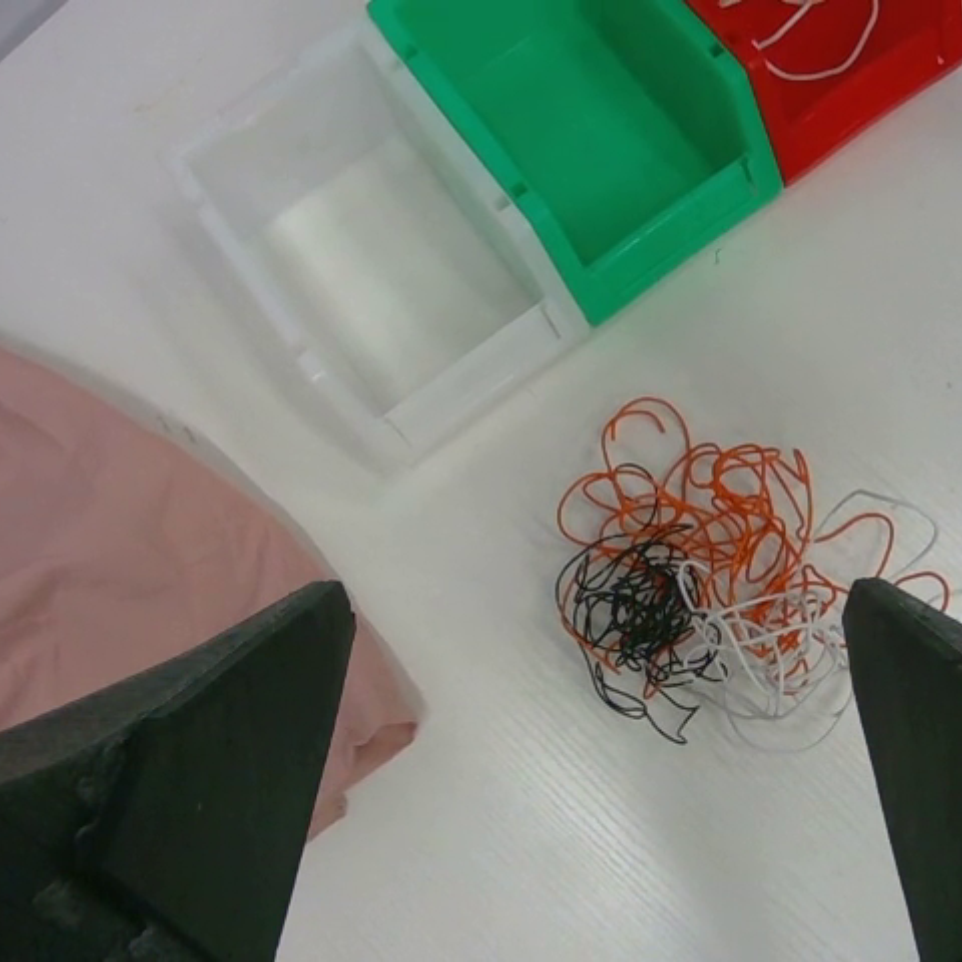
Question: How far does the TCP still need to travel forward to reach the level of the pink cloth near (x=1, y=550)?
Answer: Close to 15.7 cm.

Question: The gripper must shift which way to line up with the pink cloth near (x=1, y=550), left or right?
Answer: Hmm, left.

